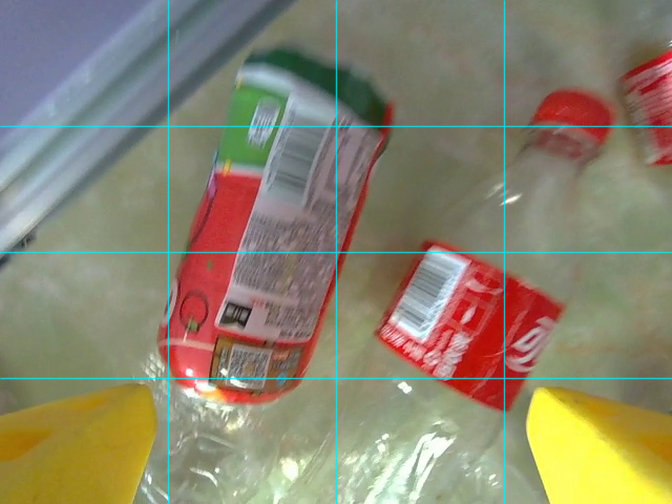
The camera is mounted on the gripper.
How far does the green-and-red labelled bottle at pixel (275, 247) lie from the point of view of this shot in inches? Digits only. 5.4
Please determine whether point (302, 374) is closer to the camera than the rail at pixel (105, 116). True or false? True.
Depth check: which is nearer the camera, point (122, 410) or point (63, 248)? point (122, 410)
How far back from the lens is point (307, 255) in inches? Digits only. 5.7
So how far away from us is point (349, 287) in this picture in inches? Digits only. 7.9
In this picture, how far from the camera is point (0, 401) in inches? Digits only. 7.5
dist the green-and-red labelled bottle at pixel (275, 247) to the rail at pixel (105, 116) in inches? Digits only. 4.8
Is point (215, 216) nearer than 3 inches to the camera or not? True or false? False.
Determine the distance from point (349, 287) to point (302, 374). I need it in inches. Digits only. 2.1
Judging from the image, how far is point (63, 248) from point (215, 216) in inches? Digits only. 3.9
